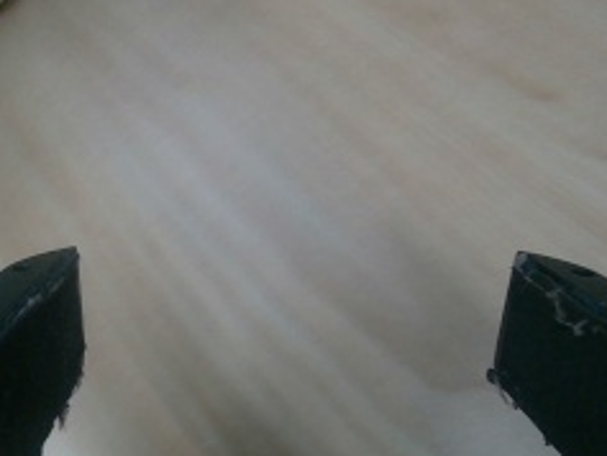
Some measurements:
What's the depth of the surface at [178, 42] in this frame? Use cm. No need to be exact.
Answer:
20 centimeters
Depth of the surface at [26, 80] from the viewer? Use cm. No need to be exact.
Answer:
18 centimeters
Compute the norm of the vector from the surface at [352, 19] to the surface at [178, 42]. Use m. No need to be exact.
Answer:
0.07 meters
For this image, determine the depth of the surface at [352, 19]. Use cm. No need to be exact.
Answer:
21 centimeters
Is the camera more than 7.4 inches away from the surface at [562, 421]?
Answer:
No
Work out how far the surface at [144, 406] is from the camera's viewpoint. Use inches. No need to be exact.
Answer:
6 inches
